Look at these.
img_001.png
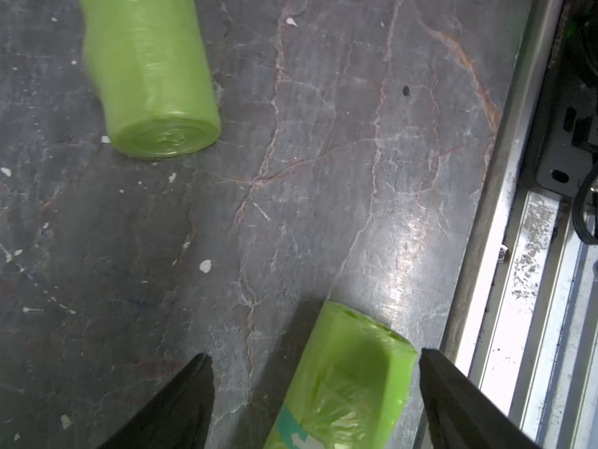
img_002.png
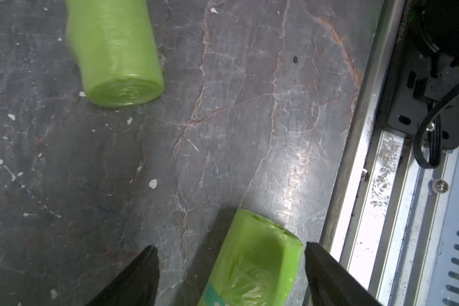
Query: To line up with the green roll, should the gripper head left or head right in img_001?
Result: left
